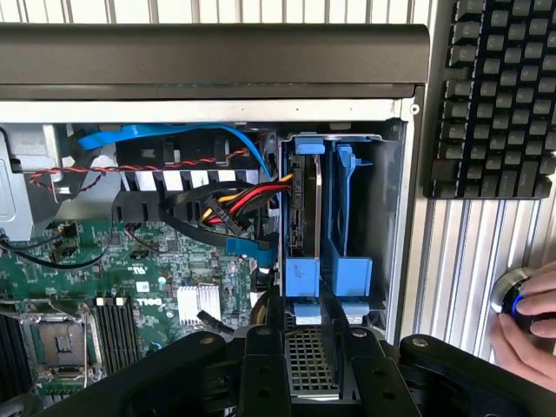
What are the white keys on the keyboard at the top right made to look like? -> The keys aren't white; they're dark.
For my depth test, please say which of the surface at (x=66, y=273) and the black keyboard at (x=495, y=95) is the farther object. Tell me briefly. -> The surface at (x=66, y=273), it's more distant.
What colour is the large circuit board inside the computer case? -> The circuit board is green.
Need depth of the surface at (x=301, y=296) from the camera. Tell me briefly. -> Somewhere near 222 millimeters.
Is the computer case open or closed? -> The computer case is open, with its insides showing.
How long would a straight line from the surface at (x=460, y=59) to the black keyboard at (x=495, y=95) be? Tell me briefly. -> ~50 millimeters
Compute the depth of the surface at (x=498, y=220) in camera coordinates. Tell me briefly. -> I'd say 382 millimeters.
